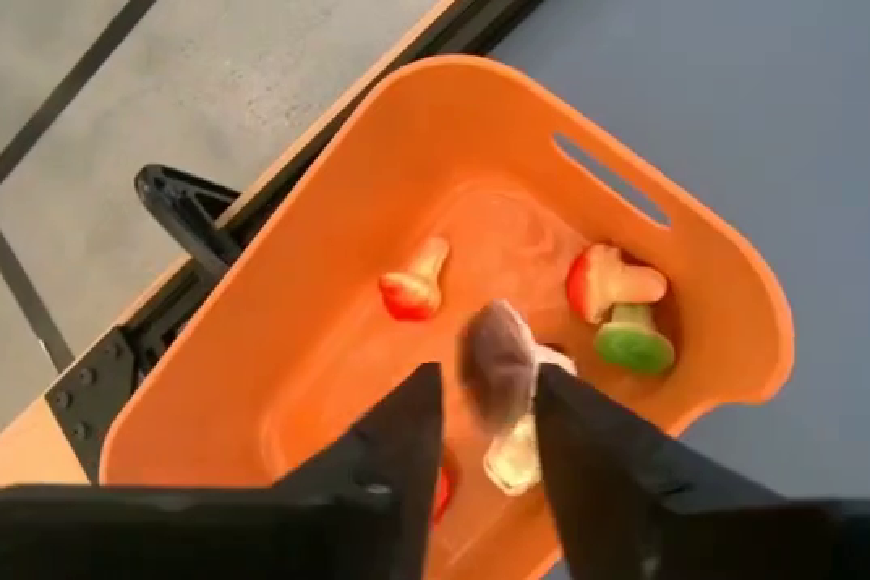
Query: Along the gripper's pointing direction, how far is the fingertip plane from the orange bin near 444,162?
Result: around 12.1 cm
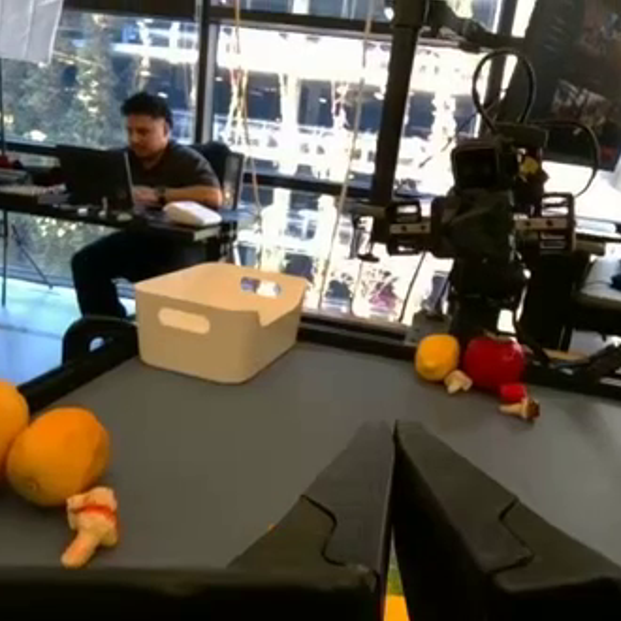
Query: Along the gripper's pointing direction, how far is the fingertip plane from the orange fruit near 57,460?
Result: around 23.4 cm
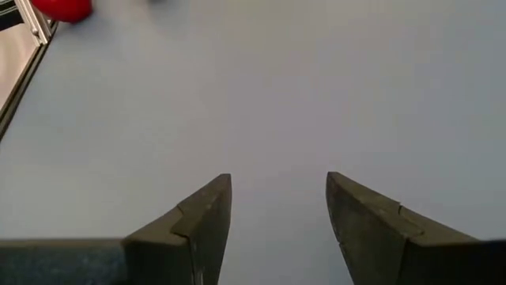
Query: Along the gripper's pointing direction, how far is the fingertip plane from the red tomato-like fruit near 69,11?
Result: around 29.3 cm
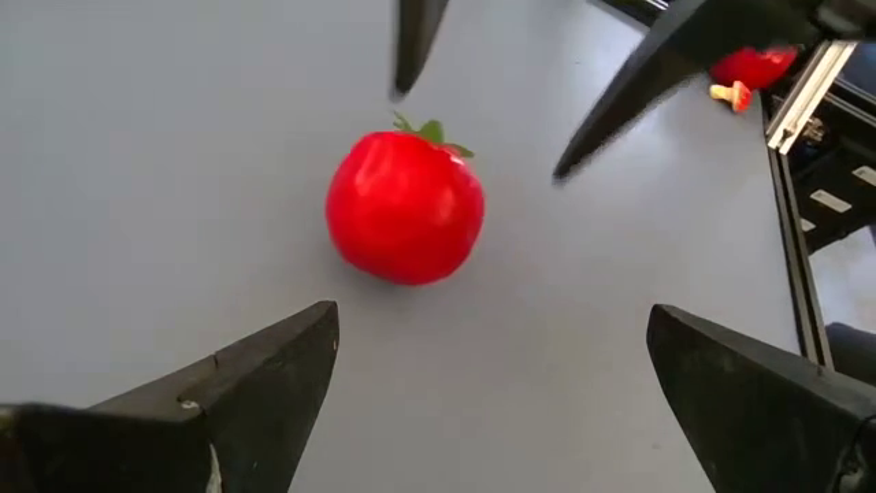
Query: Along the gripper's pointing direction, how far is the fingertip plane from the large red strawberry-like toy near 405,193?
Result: around 5.8 cm
